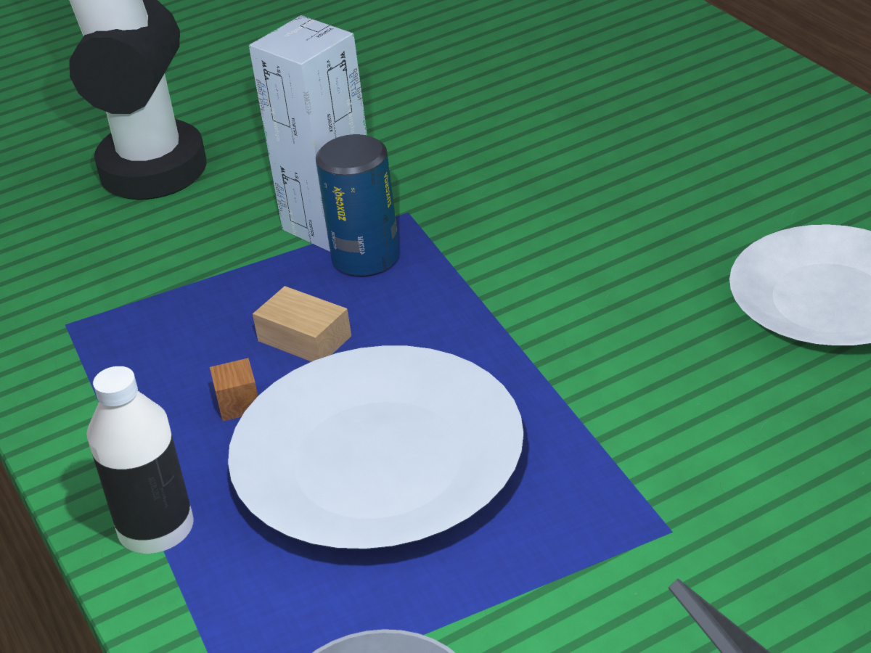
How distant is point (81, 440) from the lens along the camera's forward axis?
51.14 inches

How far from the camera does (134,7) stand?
1.495 meters

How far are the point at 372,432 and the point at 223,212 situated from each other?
389 mm

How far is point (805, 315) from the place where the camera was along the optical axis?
1338 millimetres

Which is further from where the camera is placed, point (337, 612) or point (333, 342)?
point (333, 342)

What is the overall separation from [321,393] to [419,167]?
37.4 cm

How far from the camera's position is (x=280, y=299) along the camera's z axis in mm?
1378

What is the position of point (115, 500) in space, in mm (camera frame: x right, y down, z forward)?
(-243, 132, 1157)

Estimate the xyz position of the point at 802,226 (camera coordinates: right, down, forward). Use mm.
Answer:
(340, -93, 1414)

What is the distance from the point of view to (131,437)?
3.675ft

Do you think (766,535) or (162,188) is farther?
(162,188)

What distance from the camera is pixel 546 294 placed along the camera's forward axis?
1.401 metres

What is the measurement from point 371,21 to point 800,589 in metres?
1.003

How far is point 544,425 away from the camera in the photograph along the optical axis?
126.2cm

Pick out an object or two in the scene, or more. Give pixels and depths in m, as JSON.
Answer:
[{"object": "can", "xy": [358, 204], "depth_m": 1.392}, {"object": "plate", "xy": [375, 447], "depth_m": 1.253}]

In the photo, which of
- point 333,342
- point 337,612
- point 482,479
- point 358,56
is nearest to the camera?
point 337,612

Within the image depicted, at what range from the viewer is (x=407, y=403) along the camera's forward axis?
129.3cm

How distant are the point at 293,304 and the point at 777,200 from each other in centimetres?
48.7
